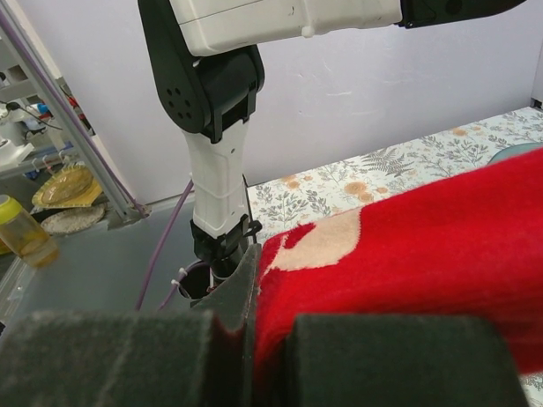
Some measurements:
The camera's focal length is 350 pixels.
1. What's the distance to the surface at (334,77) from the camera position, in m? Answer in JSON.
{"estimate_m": 0.75}
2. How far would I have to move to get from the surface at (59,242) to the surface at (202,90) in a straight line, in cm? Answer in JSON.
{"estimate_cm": 73}
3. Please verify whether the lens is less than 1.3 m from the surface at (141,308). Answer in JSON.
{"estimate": true}
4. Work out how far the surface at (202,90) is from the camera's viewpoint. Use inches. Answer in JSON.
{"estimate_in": 12}
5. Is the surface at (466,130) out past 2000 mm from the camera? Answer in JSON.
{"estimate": false}
